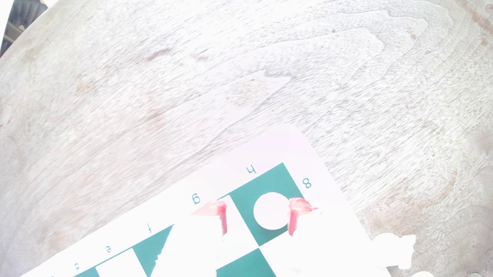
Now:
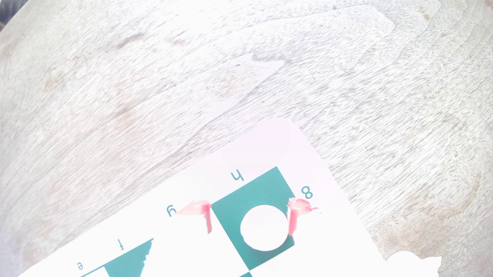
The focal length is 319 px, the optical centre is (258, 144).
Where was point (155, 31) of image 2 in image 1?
[180, 48]
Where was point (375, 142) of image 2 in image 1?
[363, 144]
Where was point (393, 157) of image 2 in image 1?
[378, 156]
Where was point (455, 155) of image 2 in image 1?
[433, 155]
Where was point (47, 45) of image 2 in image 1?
[76, 53]
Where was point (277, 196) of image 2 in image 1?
[283, 186]
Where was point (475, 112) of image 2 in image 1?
[453, 119]
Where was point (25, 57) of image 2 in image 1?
[52, 63]
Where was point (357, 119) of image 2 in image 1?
[348, 125]
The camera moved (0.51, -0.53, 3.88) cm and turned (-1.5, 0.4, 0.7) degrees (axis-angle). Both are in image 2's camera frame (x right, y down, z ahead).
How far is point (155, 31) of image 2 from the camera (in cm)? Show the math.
Same point in image 1: (180, 48)
Lens distortion: too large to triangulate
Depth: about 18.2 cm
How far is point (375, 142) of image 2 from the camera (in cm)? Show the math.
Same point in image 1: (363, 144)
Lens distortion: too large to triangulate
Depth: about 15.5 cm
